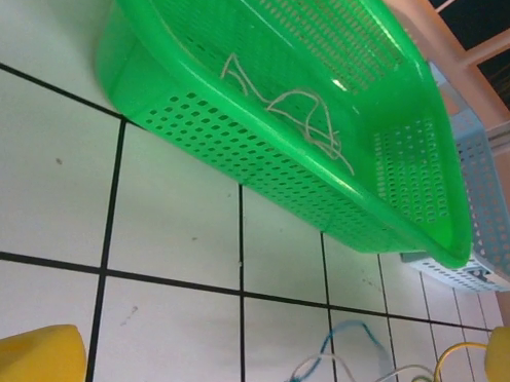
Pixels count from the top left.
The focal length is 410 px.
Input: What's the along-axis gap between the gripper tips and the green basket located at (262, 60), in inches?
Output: about 13.4 in
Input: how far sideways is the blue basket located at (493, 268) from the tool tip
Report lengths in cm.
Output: 23.8 cm right
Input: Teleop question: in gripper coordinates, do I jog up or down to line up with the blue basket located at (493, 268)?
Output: down
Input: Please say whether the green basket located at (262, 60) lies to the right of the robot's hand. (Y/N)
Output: N
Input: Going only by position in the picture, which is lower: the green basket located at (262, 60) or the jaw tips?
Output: the jaw tips
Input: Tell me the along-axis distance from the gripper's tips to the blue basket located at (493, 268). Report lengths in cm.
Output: about 30.4 cm
